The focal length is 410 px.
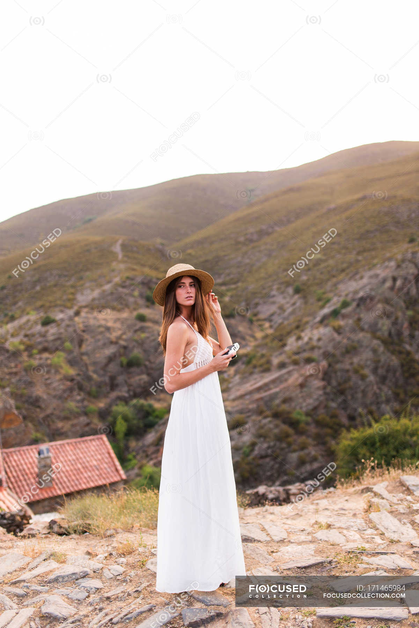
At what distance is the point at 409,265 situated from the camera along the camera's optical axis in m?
32.1

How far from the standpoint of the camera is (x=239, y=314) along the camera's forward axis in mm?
41094

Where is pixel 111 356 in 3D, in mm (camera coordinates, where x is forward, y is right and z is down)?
(37281, -8879, 3864)

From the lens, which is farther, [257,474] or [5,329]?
[5,329]

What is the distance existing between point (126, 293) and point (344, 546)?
131 feet

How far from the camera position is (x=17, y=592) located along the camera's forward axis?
153 inches

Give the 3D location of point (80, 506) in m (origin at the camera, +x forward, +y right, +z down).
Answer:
(6.63, -2.08, 3.10)

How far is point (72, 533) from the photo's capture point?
6027mm

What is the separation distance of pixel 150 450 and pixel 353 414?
14449 mm

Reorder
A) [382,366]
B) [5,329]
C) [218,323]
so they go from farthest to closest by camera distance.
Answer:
[5,329] > [382,366] > [218,323]

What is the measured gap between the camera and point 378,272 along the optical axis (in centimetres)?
3238

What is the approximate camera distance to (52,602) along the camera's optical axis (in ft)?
12.1

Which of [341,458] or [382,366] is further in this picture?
[382,366]

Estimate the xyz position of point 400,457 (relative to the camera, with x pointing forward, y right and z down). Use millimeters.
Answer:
(9359, 4328, 3259)

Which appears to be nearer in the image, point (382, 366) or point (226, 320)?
point (382, 366)

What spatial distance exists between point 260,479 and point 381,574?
794 inches

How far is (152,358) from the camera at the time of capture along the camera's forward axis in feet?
131

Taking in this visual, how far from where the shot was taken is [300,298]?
122ft

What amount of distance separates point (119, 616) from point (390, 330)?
95.4 feet

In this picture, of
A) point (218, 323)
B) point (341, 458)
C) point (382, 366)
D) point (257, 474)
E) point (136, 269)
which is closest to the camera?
point (218, 323)

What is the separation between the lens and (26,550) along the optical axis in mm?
4934

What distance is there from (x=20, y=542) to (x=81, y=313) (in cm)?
3519

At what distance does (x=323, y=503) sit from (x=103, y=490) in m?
13.8
